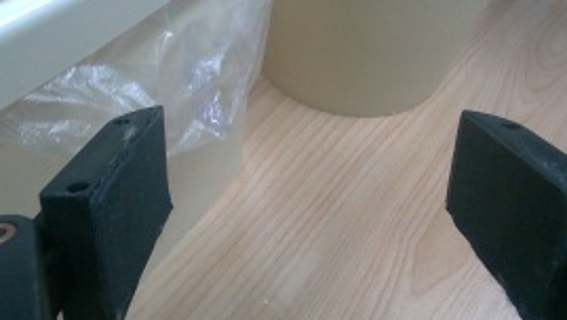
What's the distance to the plastic-lined cream tub seen at column 32, row 32 from the camera position? A rough figure will do. Reply in plain English.
Maybe 9 cm.

Which sits in front relative to the camera, the spot at column 17, row 184 or the spot at column 338, row 24? Reply in plain English.
That's the spot at column 17, row 184.

depth of the spot at column 437, row 266
A rough figure will do. Reply in plain English.
22 cm or so.

What's the camera's distance to the spot at column 279, row 41? A rough figure will do. Reply in plain English.
Roughly 25 cm.

Depth comparison between the spot at column 171, row 93 and the spot at column 62, row 129: which is farther? Reply in plain English.
The spot at column 171, row 93 is more distant.

How far is the spot at column 224, row 232 from me, looking through this camera? A rough figure will do. Reply in plain English.
Around 22 cm.

Say how far the plastic-lined cream tub seen at column 32, row 32 is from the spot at column 62, row 129. A rough figure will do. Reply in plain English.
That's roughly 2 cm.

